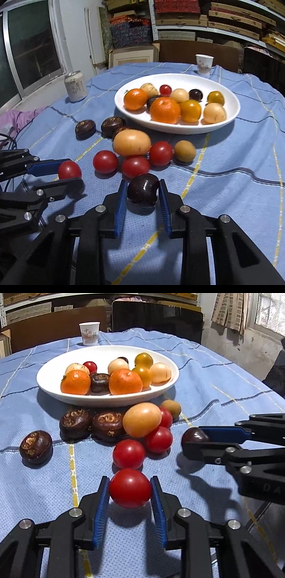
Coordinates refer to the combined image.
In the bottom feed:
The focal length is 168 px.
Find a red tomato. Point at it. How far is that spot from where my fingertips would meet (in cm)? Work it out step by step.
Where the fingertips would meet: at (128, 483), depth ≈ 13.1 cm
Red tomato: at (130, 488), depth ≈ 10.5 cm
Ahead = object depth - fingertip depth = 10.5 - 13.1 = -2.6 cm
Right of the fingertips ≈ 0.1 cm
Down from the fingertips ≈ -0.4 cm
Straight-line distance = √(ahead² + right² + down²) = √((-2.6)² + 0.1² + (-0.4)²) = 2.6 cm
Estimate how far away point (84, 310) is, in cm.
101.9
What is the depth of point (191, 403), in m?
0.26
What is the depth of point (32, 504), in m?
0.13
